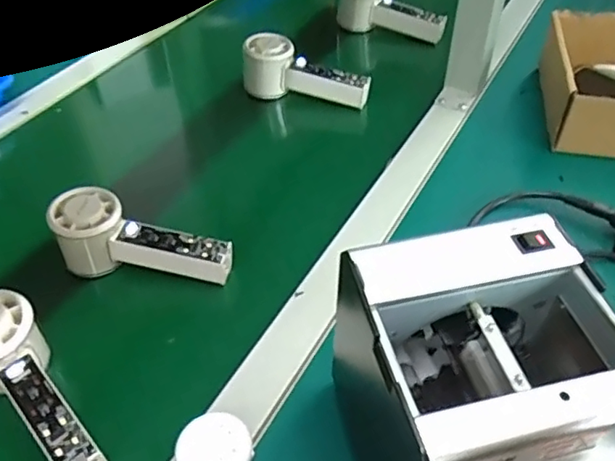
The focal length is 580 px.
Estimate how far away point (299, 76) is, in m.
0.666
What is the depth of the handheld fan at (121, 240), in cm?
50.0
